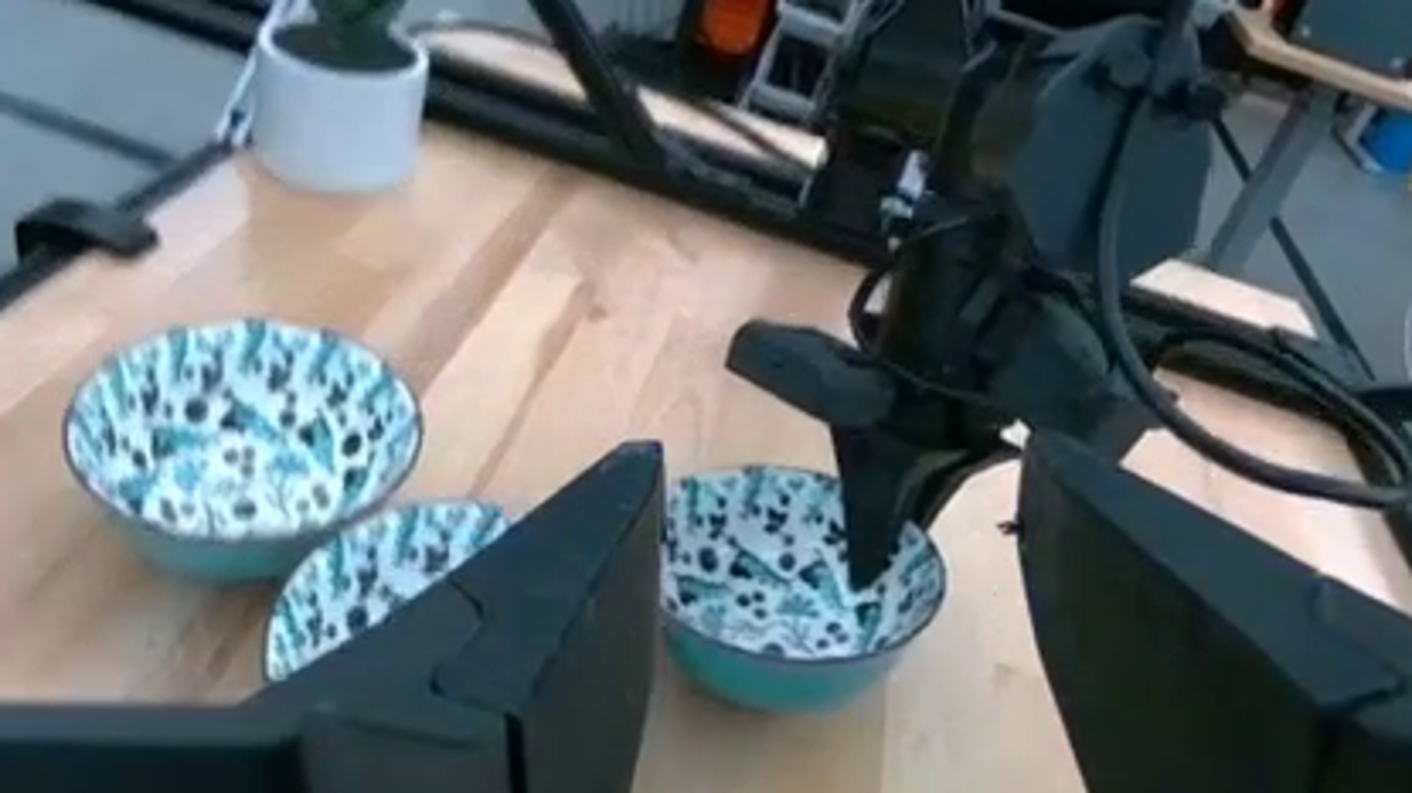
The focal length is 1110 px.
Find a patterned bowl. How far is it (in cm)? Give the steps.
Position in the image: (386, 559)
Edge pixels: (267, 639), (471, 503)
Size in the image = √((471 − 267)² + (639 − 503)²) = 245 px
Actual size ≈ 8.1 cm
Depth = focal length × actual size / size in the image = 1110 × 8.1 / 245 = 36.7 cm
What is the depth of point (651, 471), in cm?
9.7
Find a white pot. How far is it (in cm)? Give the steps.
Position in the image: (331, 114)
Edge pixels: (253, 103), (419, 116)
Size in the image = √((419 − 253)² + (116 − 103)²) = 167 px
Actual size ≈ 9.3 cm
Depth = focal length × actual size / size in the image = 1110 × 9.3 / 167 = 61.8 cm
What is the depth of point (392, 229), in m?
0.633
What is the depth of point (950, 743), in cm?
43.6
